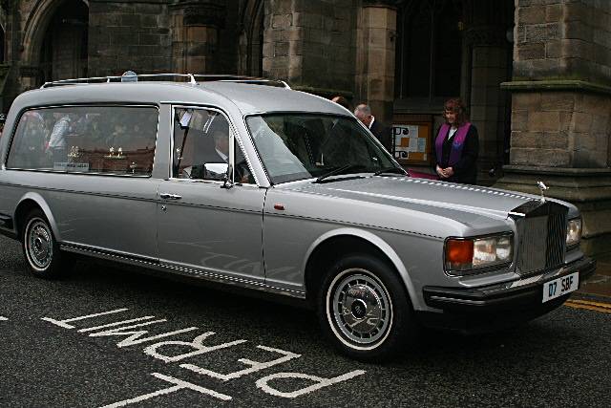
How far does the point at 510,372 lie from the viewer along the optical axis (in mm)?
5031

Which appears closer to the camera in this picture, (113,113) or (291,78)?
(113,113)

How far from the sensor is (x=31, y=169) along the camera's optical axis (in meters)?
7.84

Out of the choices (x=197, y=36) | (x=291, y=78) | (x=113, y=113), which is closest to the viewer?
(x=113, y=113)

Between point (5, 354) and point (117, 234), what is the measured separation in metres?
1.73

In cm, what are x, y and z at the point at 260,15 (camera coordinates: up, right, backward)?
(455, -110, -1917)

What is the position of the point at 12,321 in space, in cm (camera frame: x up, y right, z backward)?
(-90, -224, -606)

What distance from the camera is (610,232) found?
10.1 m

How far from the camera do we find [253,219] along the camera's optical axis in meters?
5.64

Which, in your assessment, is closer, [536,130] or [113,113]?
[113,113]

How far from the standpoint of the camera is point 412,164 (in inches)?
706

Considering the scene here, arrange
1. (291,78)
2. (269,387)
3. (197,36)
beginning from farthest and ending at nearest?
(197,36) → (291,78) → (269,387)

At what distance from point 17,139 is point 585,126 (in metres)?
6.82

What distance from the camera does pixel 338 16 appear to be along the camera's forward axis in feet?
46.6

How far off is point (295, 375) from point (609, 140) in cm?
758

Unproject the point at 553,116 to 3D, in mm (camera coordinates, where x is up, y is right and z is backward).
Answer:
(1110, 3130, -10016)

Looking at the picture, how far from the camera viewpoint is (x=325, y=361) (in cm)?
515

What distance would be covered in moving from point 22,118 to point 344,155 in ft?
12.3

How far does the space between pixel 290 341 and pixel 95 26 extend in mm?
15409

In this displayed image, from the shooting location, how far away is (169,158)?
252 inches

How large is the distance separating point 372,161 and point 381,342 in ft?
6.05

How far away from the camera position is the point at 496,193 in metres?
5.69

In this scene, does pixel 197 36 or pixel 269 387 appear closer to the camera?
pixel 269 387
